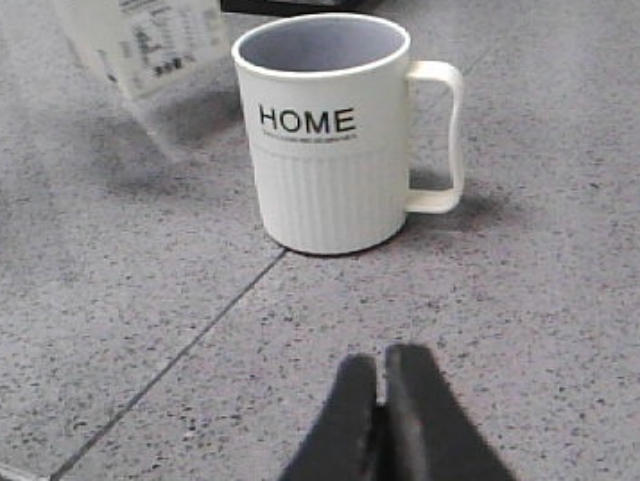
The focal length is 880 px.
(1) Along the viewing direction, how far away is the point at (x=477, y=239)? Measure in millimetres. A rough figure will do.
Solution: roughly 431 millimeters
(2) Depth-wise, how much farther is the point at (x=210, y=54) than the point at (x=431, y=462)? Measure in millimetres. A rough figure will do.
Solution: roughly 436 millimeters
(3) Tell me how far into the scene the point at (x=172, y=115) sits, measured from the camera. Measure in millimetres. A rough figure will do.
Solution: roughly 583 millimeters
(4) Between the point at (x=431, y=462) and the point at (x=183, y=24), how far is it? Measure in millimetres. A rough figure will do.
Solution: roughly 448 millimeters
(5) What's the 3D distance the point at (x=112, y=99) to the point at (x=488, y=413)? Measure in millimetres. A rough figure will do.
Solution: roughly 385 millimeters
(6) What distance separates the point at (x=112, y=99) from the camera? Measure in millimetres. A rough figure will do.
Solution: roughly 614 millimeters
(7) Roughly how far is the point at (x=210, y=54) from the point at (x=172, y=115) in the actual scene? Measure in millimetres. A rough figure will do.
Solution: roughly 74 millimeters
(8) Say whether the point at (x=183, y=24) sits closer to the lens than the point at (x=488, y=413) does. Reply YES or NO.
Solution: NO
